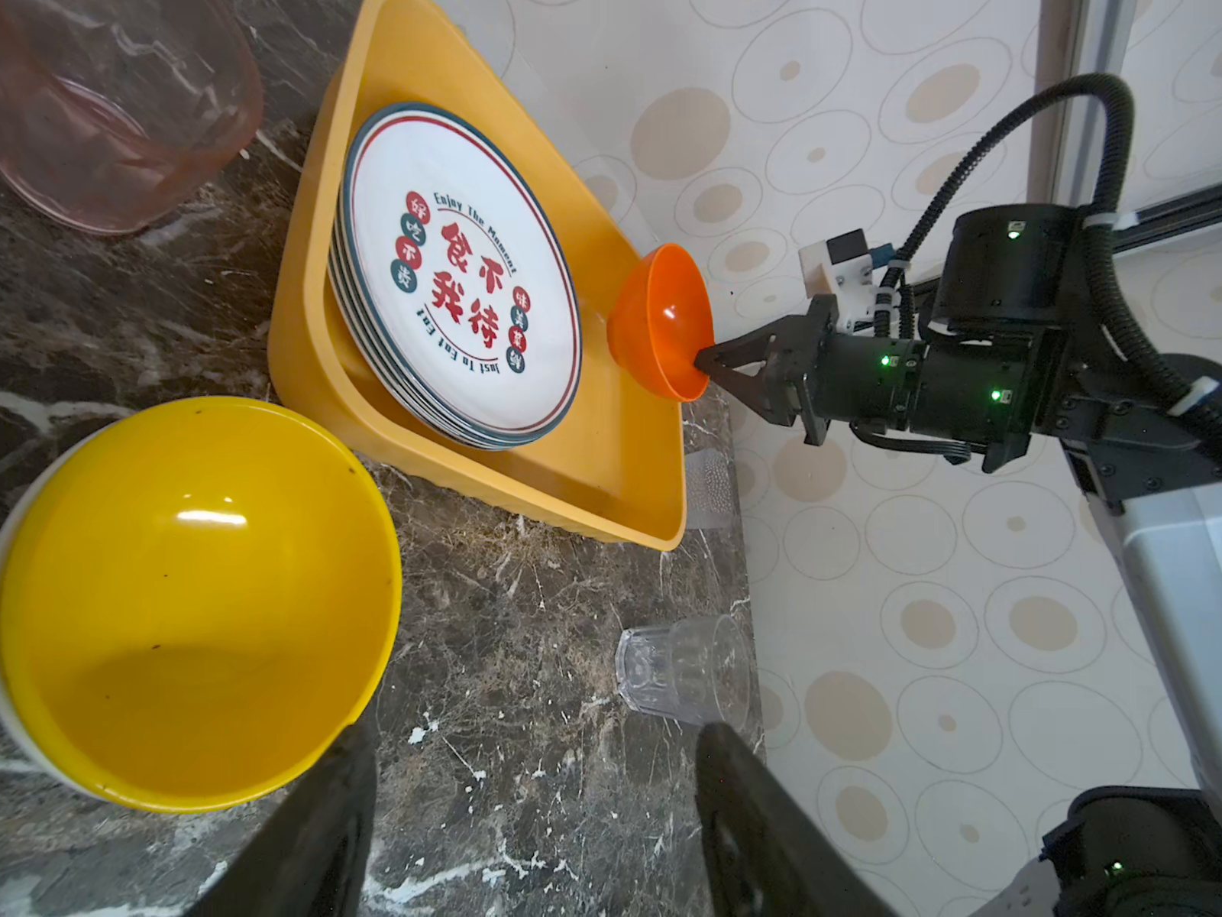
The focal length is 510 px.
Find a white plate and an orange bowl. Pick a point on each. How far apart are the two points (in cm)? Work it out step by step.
White plate: at (473, 307), depth ≈ 33.5 cm
Orange bowl: at (667, 278), depth ≈ 41.2 cm
Gap across the image ≈ 15.2 cm
Depth gap = 41.2 - 33.5 = 7.7 cm
Distance = sqrt(gap across the image^2 + depth gap^2) = sqrt(15.2^2 + 7.7^2) = 17.0 cm
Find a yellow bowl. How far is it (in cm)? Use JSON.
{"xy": [193, 603], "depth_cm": 18.0}
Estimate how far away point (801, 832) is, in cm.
6.7
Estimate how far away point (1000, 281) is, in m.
0.292
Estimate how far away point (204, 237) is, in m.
0.239
